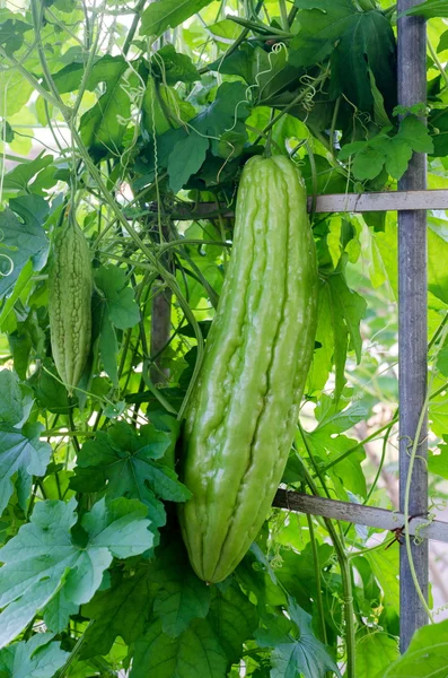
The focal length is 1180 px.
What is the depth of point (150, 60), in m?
0.868
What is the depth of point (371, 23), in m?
0.821
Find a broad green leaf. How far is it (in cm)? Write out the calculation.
Pixel: (129, 466)
Opposite edges: (78, 457), (189, 492)
Apparent size = sqrt((189 - 78)^2 + (492 - 457)^2) = 116 px
Physical size ≈ 8.0 cm
Depth = focal length * physical size / apparent size = 1180 * 8.0 / 116 = 81.4 cm
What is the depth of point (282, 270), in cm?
82.3
